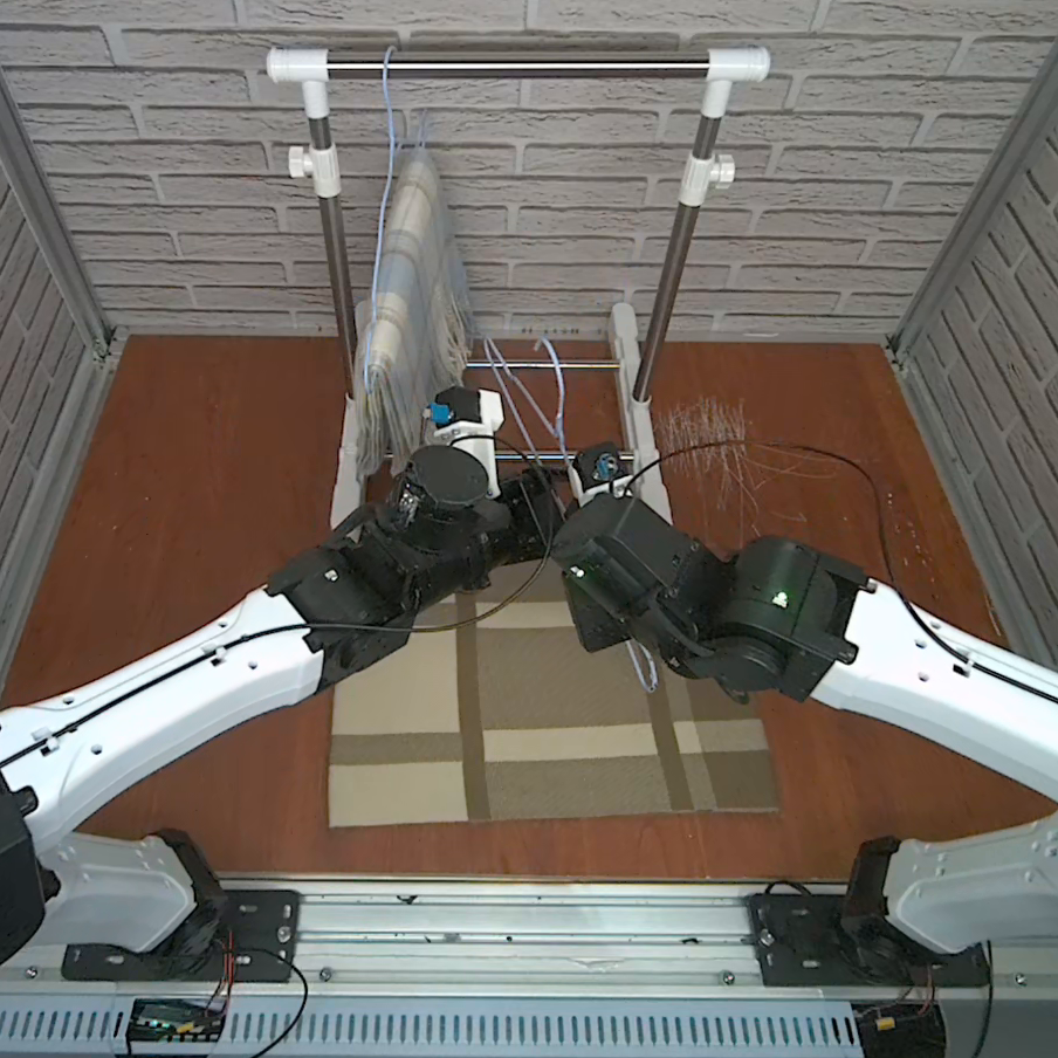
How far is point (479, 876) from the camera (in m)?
0.794
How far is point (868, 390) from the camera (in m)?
1.178
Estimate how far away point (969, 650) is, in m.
0.450
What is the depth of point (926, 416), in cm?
121.0
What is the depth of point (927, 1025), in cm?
73.2
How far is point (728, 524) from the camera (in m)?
1.040
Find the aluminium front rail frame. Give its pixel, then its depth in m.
(647, 996), 0.714 m
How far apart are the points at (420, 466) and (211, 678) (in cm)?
18.2
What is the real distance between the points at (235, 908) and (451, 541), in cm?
45.6
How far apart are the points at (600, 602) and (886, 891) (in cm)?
35.9
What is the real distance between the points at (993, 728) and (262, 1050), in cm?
62.4
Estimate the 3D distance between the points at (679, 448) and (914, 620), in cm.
65.6
